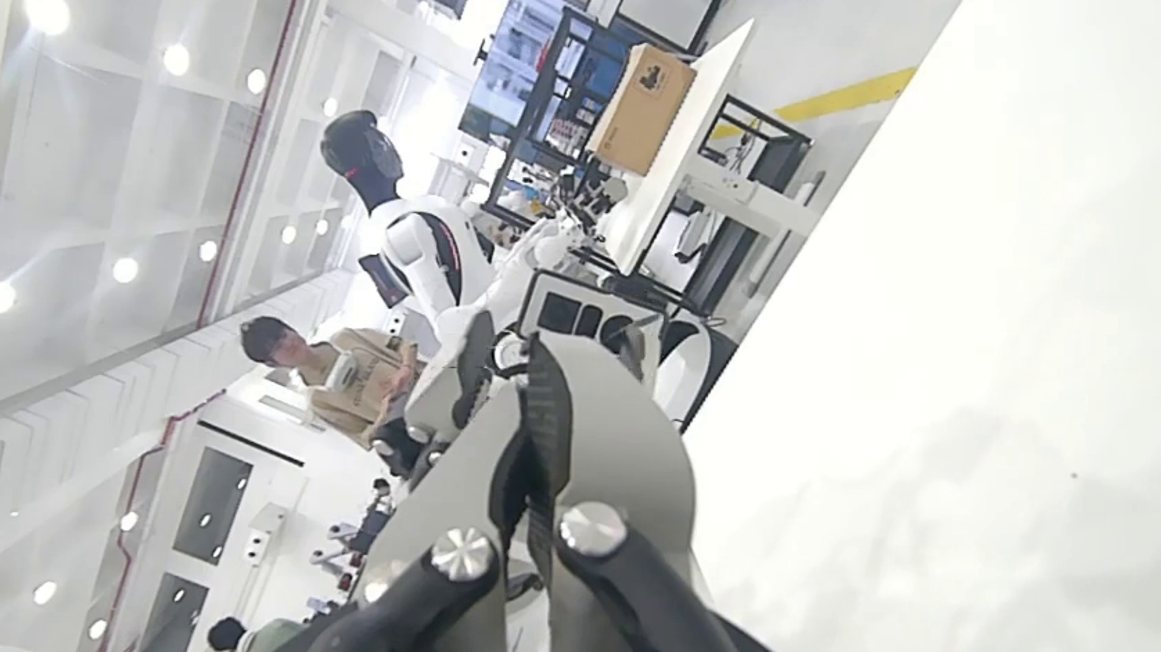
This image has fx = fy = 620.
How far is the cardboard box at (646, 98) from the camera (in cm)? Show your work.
Physical size: about 33.3 cm
Edges: (616, 165), (667, 53)
Apparent size = sqrt((667 - 616)^2 + (165 - 53)^2) = 123 px
Distance from the camera = focal length * physical size / apparent size = 620 * 33.3 / 123 = 167.9 cm
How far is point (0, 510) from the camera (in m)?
3.83
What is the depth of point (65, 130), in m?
3.40
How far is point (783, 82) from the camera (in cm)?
299.8
